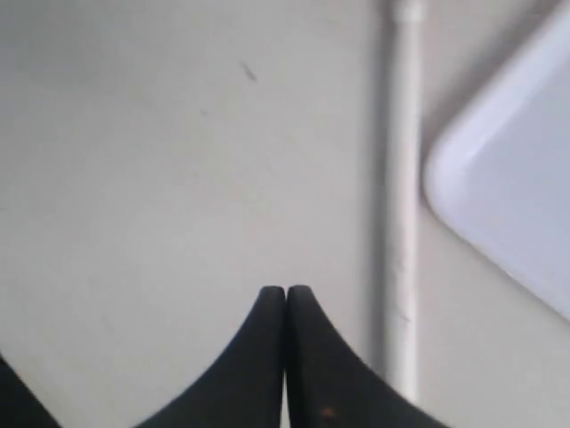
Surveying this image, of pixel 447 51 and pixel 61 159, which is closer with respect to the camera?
pixel 447 51

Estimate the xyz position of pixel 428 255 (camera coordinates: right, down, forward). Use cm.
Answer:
(7.0, 2.8, 21.1)

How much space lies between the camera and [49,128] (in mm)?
271

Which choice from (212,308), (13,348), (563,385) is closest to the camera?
(563,385)

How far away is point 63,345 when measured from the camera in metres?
0.267

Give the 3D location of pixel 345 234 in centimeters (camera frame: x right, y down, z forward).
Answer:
(3.1, 1.8, 22.1)

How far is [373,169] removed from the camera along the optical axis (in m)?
0.217

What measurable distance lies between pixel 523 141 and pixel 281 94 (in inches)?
4.65

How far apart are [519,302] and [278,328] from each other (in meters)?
0.156

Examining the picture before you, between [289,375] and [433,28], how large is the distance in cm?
18.1

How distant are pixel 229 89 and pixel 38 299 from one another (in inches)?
6.85

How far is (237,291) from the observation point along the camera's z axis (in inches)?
9.27

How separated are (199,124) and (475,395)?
0.636ft

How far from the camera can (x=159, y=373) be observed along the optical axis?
24.9cm

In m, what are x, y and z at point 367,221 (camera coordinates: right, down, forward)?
(0.042, 0.012, 0.219)

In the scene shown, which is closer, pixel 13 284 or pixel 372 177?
pixel 372 177

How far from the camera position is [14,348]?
27.6cm

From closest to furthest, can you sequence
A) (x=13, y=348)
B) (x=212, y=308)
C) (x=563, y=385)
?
(x=563, y=385)
(x=212, y=308)
(x=13, y=348)

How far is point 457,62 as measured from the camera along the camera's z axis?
8.28 inches

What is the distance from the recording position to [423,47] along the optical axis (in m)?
0.215

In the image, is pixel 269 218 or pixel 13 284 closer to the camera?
pixel 269 218

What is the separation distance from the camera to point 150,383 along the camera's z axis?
251 mm

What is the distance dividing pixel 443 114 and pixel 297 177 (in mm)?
77
